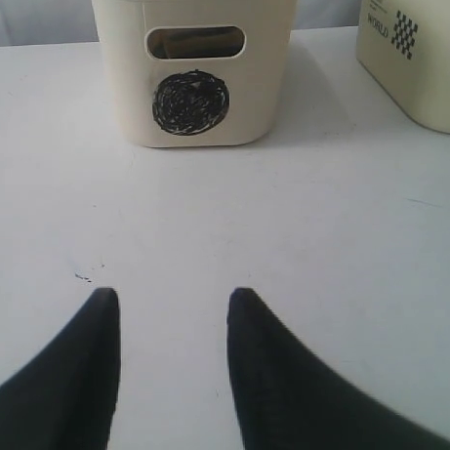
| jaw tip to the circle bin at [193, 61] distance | 31 centimetres |
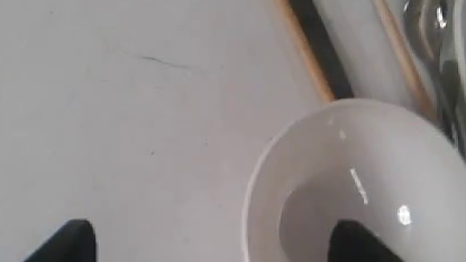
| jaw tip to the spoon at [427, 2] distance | 25 centimetres |
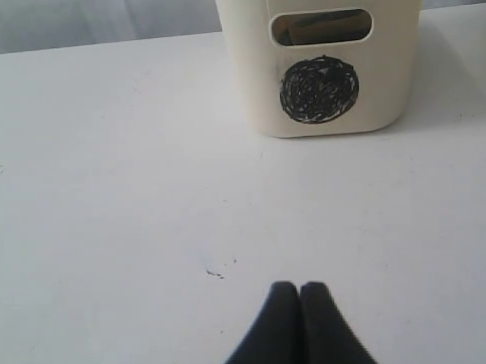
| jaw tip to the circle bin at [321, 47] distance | 27 centimetres |
